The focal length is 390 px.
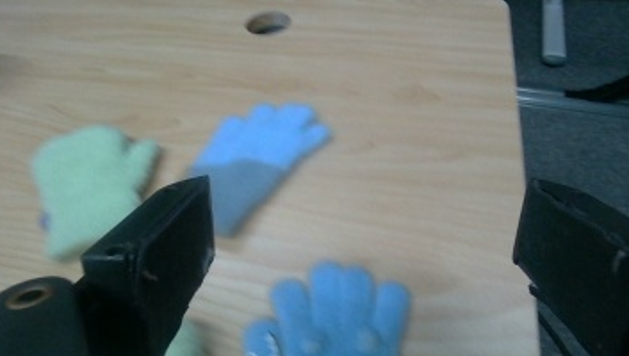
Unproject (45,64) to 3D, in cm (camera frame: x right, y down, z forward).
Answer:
(-28.4, -12.0, 41.5)

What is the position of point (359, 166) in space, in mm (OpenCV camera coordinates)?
(33, -8, 283)

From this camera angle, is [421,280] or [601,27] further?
[601,27]

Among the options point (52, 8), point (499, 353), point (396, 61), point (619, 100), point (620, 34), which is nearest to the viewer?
point (499, 353)

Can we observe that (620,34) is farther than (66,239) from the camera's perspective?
Yes

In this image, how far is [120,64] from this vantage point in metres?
0.402

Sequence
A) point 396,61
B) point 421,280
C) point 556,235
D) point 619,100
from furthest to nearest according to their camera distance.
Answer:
point 619,100 > point 396,61 > point 421,280 > point 556,235

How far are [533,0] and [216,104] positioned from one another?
160.0cm

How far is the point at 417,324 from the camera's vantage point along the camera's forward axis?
208 mm

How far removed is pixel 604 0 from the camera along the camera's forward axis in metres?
1.440

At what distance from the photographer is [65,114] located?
358 mm

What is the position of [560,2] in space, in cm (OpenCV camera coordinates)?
(90.2, -64.4, 138.8)

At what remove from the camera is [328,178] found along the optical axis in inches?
10.96

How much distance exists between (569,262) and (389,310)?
0.474 feet

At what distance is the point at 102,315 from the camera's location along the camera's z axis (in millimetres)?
64

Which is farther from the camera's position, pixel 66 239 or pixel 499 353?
pixel 66 239

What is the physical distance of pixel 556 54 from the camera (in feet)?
3.939

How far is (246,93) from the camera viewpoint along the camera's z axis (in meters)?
0.351

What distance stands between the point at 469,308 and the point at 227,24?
37.8 cm

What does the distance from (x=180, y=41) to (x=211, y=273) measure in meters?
0.285

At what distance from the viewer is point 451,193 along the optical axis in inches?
10.25

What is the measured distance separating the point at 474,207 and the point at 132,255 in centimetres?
23.2

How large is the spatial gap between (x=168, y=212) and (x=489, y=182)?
23.9 cm
